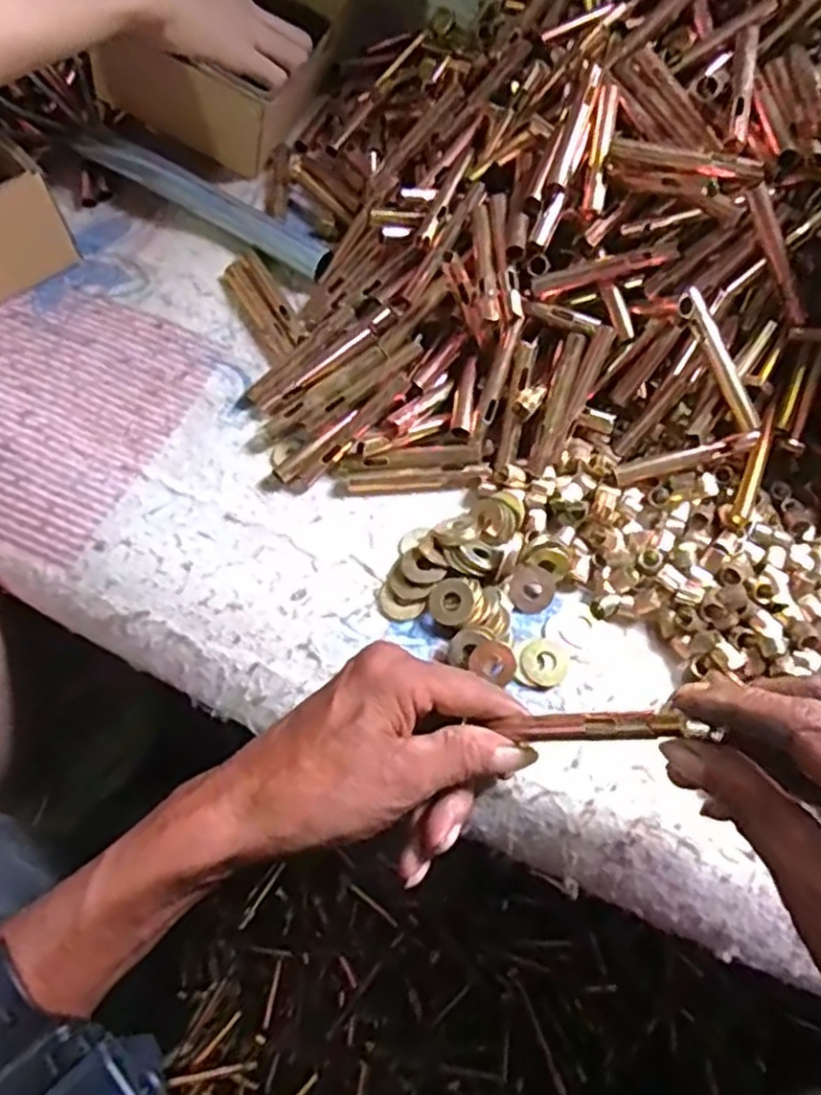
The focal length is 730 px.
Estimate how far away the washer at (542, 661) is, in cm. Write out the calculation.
Opposite edges: (517, 664), (569, 664)
Physical size ≈ 2.7 cm
Size in the image = 569 − 517 = 52 px
Distance from the camera = focal length × physical size ÷ size in the image = 730 × 2.7 ÷ 52 = 37.9 cm
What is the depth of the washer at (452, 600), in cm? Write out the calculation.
Opposite edges: (453, 577), (453, 629)
Physical size ≈ 2.8 cm
Size in the image = 629 − 577 = 52 px
Distance from the camera = focal length × physical size ÷ size in the image = 730 × 2.8 ÷ 52 = 39.3 cm
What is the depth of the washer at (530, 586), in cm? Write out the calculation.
Opposite edges: (505, 588), (556, 588)
Physical size ≈ 2.8 cm
Size in the image = 556 − 505 = 51 px
Distance from the camera = focal length × physical size ÷ size in the image = 730 × 2.8 ÷ 51 = 40.1 cm
